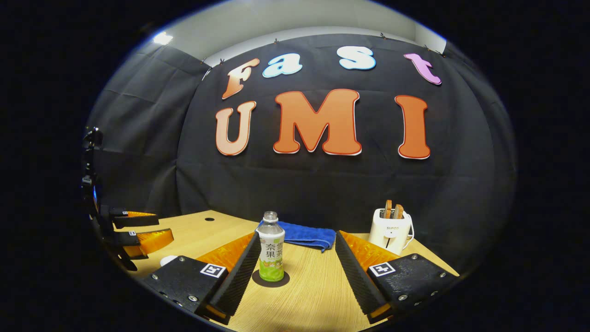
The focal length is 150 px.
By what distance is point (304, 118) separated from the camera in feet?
1.88

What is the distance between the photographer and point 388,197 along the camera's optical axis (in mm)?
477

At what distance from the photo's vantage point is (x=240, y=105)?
0.69m

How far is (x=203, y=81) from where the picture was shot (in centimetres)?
91.9

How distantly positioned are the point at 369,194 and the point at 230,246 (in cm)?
52.3

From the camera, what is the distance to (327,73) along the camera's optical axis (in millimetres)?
558

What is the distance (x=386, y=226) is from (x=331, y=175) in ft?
0.96

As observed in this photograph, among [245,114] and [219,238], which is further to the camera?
[245,114]

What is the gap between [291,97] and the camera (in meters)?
0.60

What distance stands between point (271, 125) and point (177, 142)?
2.614 feet

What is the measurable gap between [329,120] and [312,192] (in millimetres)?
328

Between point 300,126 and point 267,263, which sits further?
point 300,126

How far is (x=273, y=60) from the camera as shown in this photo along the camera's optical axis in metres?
0.68

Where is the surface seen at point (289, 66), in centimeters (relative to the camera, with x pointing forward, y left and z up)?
(63.8, 4.0, 65.9)

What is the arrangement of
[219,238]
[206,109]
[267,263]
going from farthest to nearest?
[206,109]
[219,238]
[267,263]

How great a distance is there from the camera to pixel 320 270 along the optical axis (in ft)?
1.04

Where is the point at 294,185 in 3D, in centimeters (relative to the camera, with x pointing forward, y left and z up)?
(59.8, 0.6, -7.0)
